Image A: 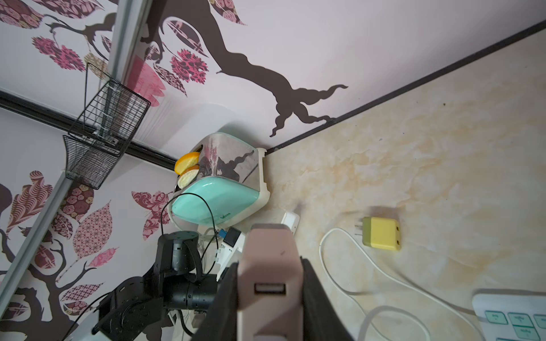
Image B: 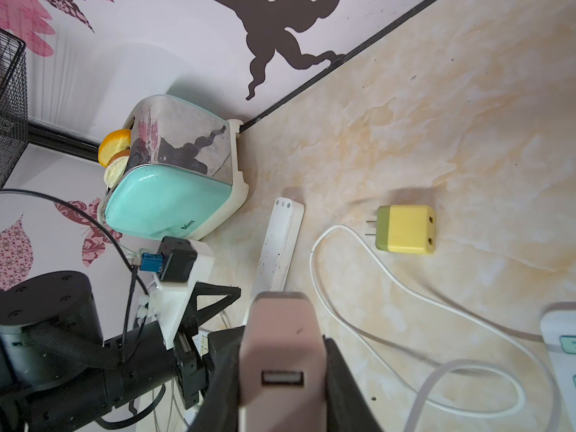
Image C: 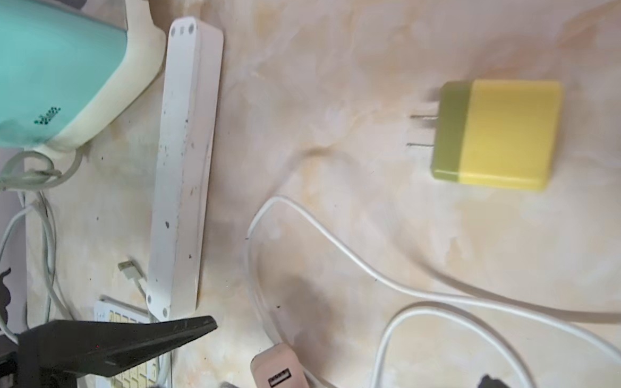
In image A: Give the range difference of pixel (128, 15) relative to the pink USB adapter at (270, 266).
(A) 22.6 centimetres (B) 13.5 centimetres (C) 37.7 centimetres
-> (A)
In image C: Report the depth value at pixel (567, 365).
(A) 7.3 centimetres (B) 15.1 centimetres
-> (B)
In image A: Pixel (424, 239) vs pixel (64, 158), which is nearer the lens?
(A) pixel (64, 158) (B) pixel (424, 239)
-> (B)
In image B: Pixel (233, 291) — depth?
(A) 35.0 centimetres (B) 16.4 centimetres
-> (A)
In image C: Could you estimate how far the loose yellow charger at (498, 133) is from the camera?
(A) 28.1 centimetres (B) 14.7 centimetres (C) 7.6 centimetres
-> (B)
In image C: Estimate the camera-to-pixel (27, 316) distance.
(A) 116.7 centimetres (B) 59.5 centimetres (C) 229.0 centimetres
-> (B)
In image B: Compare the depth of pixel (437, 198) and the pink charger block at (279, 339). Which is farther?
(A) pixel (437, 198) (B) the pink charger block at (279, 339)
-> (A)
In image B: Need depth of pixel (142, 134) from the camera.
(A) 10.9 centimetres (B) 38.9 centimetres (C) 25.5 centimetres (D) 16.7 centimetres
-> (B)
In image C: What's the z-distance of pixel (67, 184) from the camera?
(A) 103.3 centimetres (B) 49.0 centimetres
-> (B)
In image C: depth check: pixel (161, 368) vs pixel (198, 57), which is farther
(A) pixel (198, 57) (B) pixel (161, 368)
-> (B)
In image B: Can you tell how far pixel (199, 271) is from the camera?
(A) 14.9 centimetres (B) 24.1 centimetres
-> (B)
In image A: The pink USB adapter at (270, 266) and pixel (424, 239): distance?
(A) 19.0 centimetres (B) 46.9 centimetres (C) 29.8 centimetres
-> (C)
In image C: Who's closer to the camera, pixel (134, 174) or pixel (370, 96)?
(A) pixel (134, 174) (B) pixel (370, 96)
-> (B)
